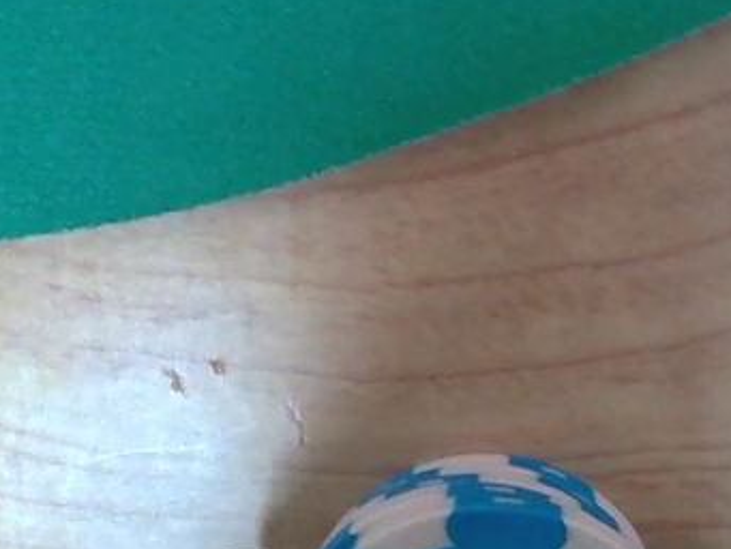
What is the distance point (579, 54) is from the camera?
0.262 ft

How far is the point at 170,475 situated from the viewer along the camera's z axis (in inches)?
3.89

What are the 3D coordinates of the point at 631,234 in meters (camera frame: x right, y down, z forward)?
(0.027, -0.004, 0.084)

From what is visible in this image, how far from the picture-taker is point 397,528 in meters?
0.079

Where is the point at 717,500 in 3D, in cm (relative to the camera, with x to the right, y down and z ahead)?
(3.9, 2.5, 8.8)

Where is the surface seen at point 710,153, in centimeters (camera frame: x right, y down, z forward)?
(3.5, -1.2, 8.1)

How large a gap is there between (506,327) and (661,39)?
1.28 inches

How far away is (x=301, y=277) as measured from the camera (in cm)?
9.1

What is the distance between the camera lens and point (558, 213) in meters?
0.085

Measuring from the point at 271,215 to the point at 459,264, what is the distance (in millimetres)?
20

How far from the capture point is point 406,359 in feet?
0.299

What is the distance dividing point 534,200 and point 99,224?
4.5 cm

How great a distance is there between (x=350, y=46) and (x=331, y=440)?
0.042 meters

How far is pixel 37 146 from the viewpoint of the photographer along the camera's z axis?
9.2 centimetres

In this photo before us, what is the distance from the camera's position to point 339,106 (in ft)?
0.279

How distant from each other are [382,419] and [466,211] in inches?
0.98

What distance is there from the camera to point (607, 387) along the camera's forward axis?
8.8 centimetres
